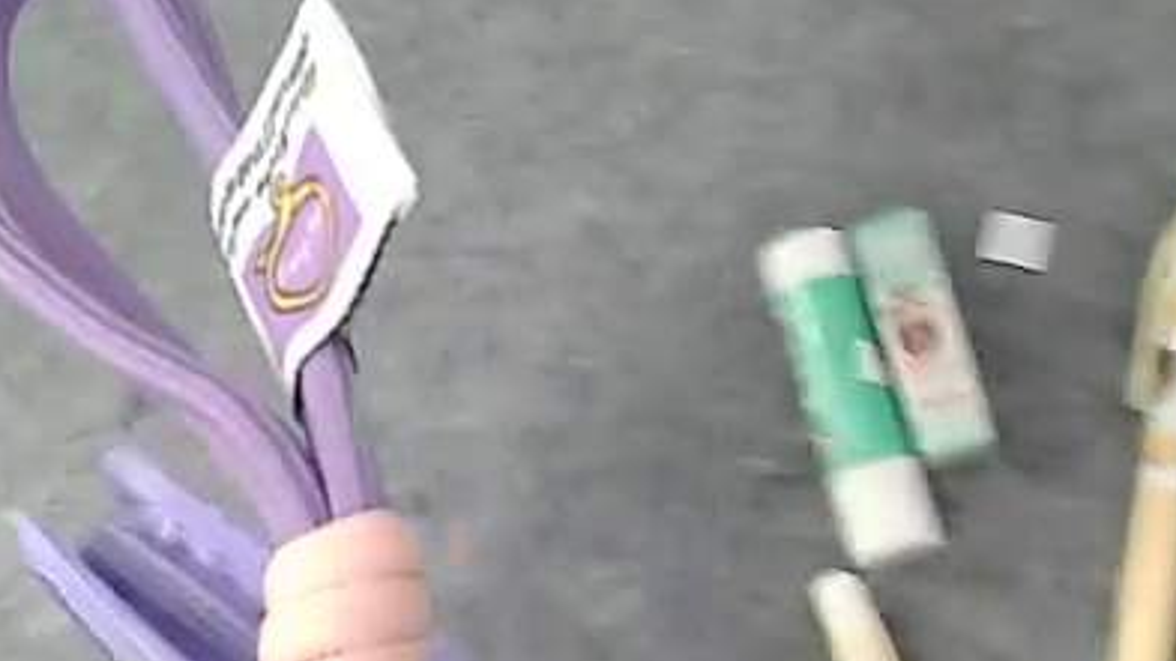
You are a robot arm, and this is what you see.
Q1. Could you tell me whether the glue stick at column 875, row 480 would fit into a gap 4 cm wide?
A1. yes

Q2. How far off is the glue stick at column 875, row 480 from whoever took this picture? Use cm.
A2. about 30.0 cm

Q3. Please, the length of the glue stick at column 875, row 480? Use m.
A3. about 0.077 m

